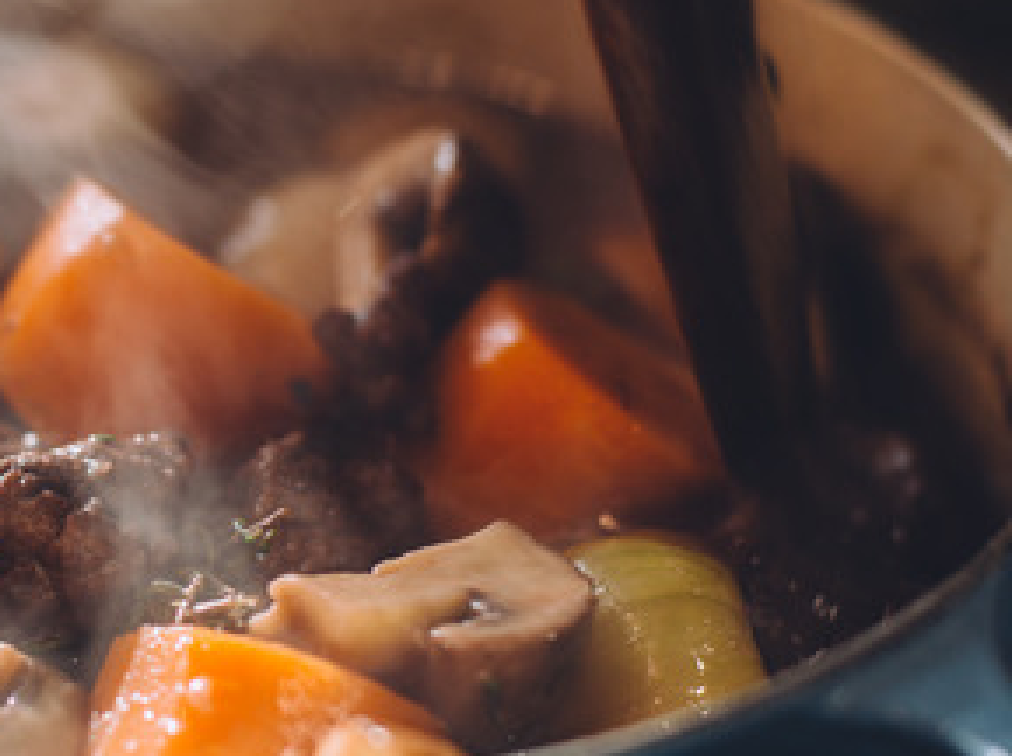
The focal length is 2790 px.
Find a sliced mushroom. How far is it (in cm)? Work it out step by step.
Position in the image: (449, 628)
Endpoints: (260, 614), (572, 638)
Size in the image = √((572 - 260)² + (638 - 614)²) = 313 px
Actual size ≈ 3.9 cm
Depth = focal length · actual size / size in the image = 2790 · 3.9 / 313 = 34.8 cm
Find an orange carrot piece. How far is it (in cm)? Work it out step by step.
Position in the image: (222, 712)
Endpoints: (92, 722), (425, 708)
Size in the image = √((425 - 92)² + (722 - 708)²) = 333 px
Actual size ≈ 4.1 cm
Depth = focal length · actual size / size in the image = 2790 · 4.1 / 333 = 34.4 cm
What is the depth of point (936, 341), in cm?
40.9
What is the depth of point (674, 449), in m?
0.403
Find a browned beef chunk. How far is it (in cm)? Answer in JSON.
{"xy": [47, 540], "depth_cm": 38.3}
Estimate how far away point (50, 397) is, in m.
0.437
